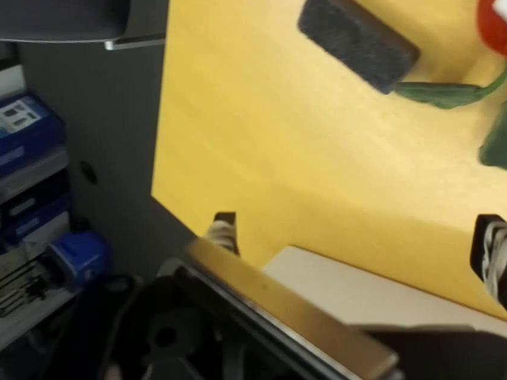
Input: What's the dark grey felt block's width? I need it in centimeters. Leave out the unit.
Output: 5.4
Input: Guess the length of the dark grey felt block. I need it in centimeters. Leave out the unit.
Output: 12.5
